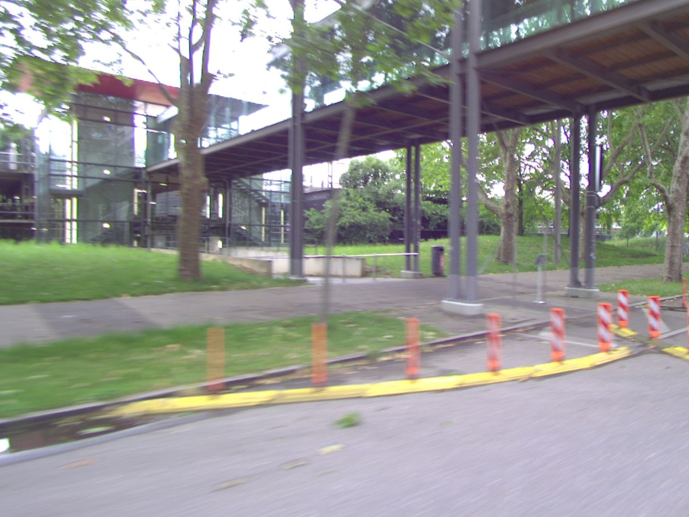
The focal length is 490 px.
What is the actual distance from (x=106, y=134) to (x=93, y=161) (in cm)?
173

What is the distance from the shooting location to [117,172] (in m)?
30.3

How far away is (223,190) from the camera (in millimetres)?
34027

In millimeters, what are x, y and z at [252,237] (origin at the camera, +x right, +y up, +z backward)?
(-6080, 1394, -33799)

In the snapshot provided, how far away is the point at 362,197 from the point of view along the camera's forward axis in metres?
38.6

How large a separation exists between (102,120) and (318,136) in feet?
58.6

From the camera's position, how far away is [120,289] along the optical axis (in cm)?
1196

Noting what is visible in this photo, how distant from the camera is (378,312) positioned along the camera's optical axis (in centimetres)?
1006

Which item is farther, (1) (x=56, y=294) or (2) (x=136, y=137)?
(2) (x=136, y=137)

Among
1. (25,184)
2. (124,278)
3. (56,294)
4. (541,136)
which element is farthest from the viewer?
(25,184)

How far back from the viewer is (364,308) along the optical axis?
1060cm

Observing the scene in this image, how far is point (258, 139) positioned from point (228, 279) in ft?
21.4

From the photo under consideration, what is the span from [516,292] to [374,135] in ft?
23.7

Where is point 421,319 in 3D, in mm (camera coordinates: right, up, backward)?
(1482, -1119, -9354)

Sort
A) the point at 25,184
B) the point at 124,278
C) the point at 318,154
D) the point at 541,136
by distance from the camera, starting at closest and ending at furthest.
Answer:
the point at 124,278
the point at 318,154
the point at 541,136
the point at 25,184

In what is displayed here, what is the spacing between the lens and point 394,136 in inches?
698

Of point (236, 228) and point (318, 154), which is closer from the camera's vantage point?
point (318, 154)

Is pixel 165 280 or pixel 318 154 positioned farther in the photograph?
pixel 318 154

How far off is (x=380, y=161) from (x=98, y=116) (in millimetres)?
20281

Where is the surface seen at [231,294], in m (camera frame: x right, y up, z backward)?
(-2.65, -0.83, -12.08)

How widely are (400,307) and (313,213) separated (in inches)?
1151

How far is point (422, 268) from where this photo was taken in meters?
19.8

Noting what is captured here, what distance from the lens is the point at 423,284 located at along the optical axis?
597 inches
